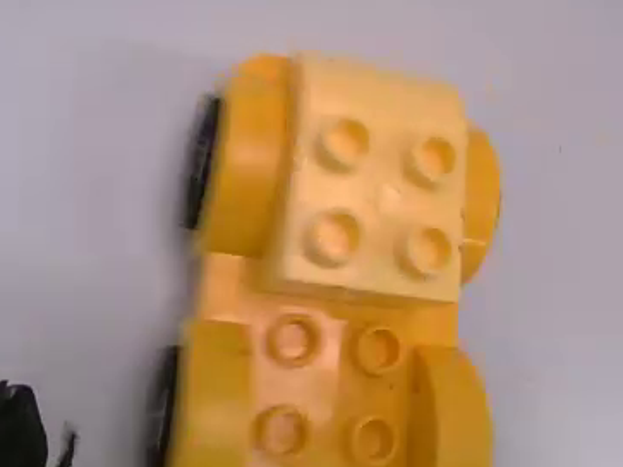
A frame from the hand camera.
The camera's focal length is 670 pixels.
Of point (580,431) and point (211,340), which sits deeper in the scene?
Point (580,431)

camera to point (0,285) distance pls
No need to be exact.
13 centimeters

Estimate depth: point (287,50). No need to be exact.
15 centimeters

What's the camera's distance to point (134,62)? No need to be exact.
14 centimeters

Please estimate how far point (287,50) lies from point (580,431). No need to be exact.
11 centimeters

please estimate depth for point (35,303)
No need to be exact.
13 centimeters

